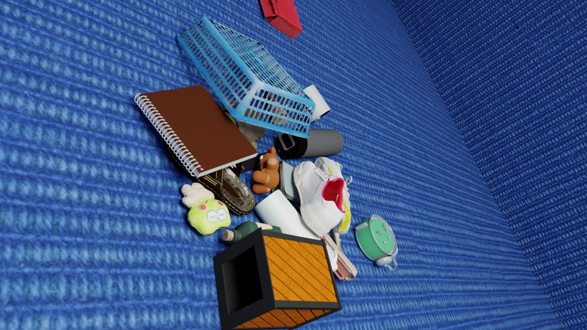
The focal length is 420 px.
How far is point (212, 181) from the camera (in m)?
0.842
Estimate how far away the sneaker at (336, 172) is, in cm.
116.6
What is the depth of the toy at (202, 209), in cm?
81.9
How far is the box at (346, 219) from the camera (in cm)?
105.5
